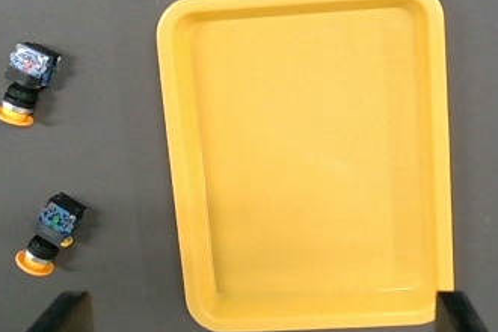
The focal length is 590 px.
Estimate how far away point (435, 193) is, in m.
0.556
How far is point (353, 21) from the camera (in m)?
0.557
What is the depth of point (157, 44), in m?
0.576
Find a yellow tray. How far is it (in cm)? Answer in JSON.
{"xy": [308, 157], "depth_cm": 58.0}
